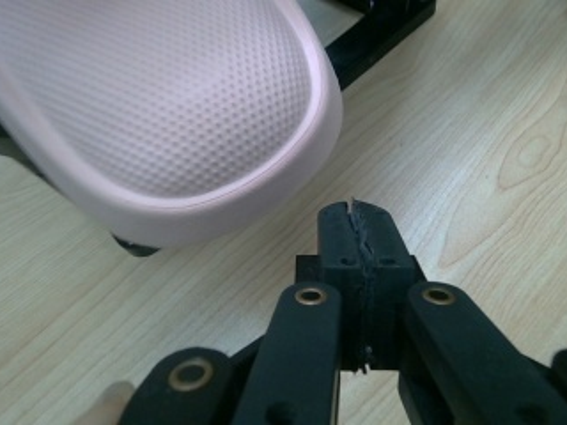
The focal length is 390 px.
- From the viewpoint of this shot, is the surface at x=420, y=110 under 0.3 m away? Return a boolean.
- true
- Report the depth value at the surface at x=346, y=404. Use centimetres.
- 16.7 cm, roughly.
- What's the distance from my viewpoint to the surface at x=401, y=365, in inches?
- About 3.1 in.
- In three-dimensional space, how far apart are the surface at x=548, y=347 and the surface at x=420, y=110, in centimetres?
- Looks like 14.6 cm.
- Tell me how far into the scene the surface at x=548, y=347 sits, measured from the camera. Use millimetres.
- It's about 160 mm away.
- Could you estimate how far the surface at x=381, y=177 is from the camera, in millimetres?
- I'd estimate 216 mm.
